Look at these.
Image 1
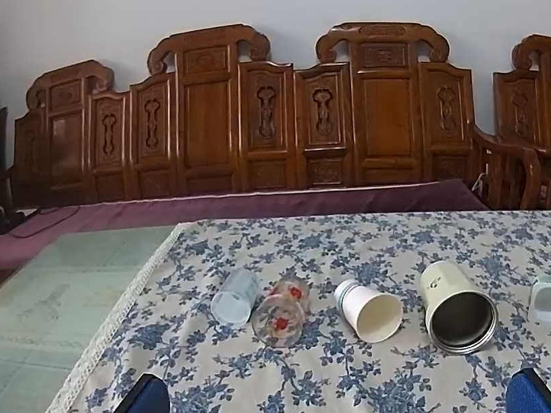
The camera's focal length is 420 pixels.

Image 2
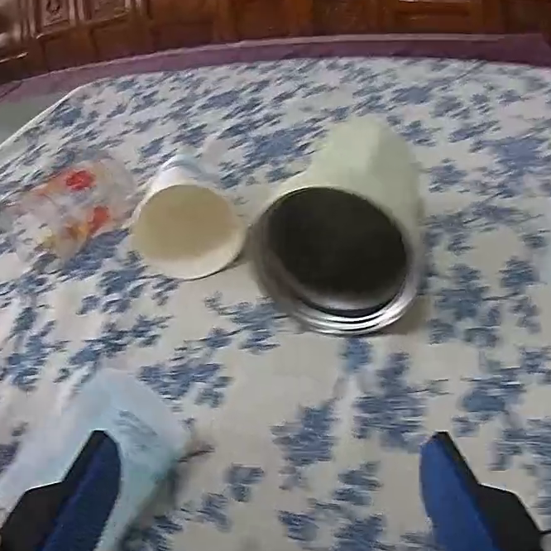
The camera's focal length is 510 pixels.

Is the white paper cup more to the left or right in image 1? right
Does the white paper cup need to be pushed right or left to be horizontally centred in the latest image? right
